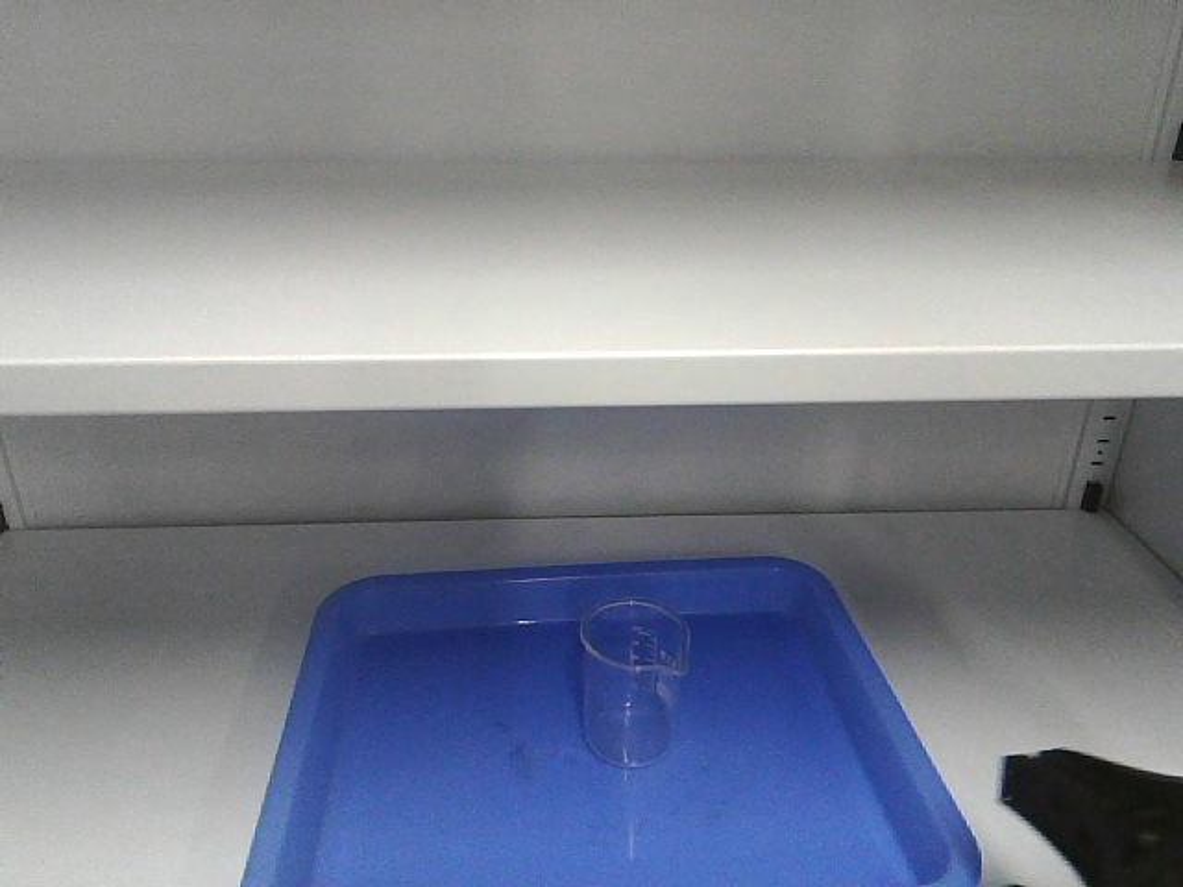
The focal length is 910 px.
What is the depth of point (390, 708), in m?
0.535
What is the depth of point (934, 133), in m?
0.630
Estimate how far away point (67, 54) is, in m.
0.576
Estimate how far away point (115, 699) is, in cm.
54.2
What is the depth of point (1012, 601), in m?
0.634
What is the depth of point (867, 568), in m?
0.670
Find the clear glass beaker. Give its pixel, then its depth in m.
(629, 704), 0.528 m
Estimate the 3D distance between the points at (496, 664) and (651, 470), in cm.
22.6
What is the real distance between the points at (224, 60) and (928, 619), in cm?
59.5
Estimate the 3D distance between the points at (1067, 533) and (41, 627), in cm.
74.8
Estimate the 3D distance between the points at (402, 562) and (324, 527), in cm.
8.6
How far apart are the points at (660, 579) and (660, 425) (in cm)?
14.9
